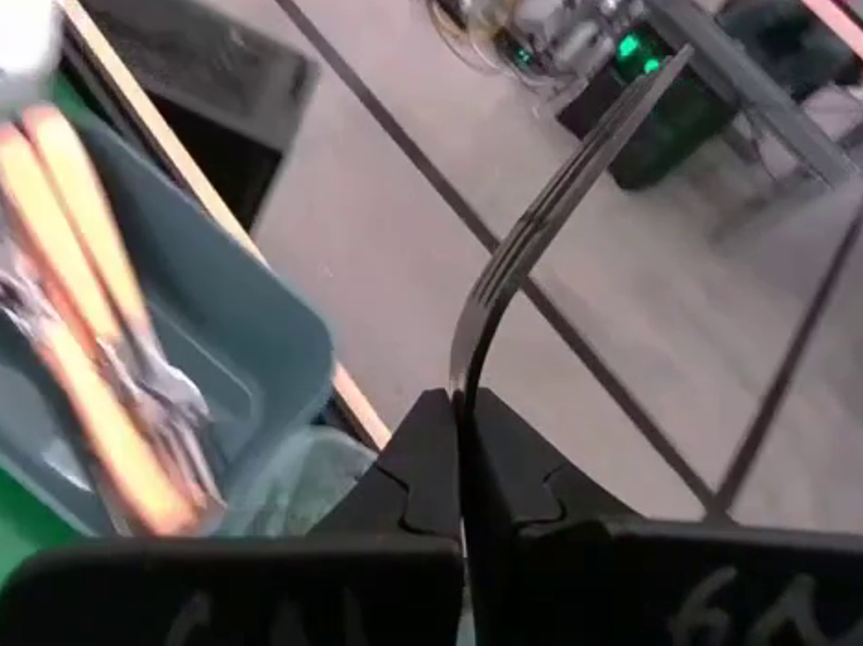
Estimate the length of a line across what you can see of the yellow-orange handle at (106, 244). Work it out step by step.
Actual size ≈ 13.3 cm
Edges: (39, 106), (153, 342)
Apparent size = √((153 - 39)² + (342 - 106)²) = 262 px
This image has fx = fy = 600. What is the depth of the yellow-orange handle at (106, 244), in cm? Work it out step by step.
Distance = focal length × actual size / apparent size = 600 × 13.3 / 262 = 30.5 cm
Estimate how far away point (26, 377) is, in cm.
30.4
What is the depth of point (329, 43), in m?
2.067
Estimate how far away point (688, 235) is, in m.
2.529
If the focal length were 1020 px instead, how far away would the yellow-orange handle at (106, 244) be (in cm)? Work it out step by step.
Distance = focal length × actual size / apparent size = 1020 × 13.3 / 262 = 51.8 cm
